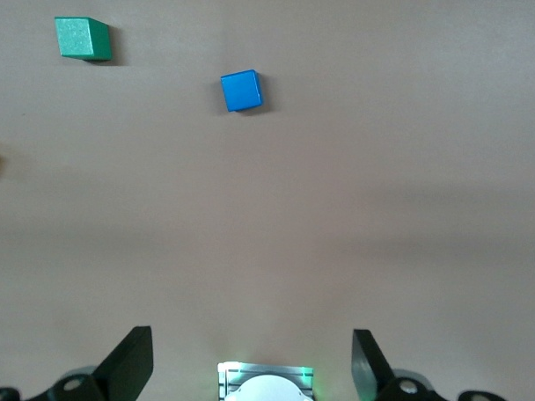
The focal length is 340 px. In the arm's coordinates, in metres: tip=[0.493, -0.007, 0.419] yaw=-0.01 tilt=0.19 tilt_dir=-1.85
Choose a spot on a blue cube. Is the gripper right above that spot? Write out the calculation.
Blue cube: pixel (242, 87)
Spot straight below the gripper: (282, 174)
Error right in the image: about -0.053 m
Error up in the image: about 0.133 m
Image right, in the arm's axes = (cos(yaw), sin(yaw)) = (cos(-0.01), sin(-0.01)) = (1.000, -0.010)
Image up, in the arm's axes = (-sin(yaw), cos(yaw)) = (0.010, 1.000)
Move = error right * image right + error up * image up = -0.053 * (1.000, -0.010) + 0.133 * (0.010, 1.000) = (-0.052, 0.134) m
New position = tip + move = (0.493, -0.007) + (-0.052, 0.134) = (0.441, 0.127) m
Length of the move = sqrt((-0.052)^2 + 0.134^2) = 0.144 m
Lined up (within 0.02 m)? 0.144 >= 0.02, so no
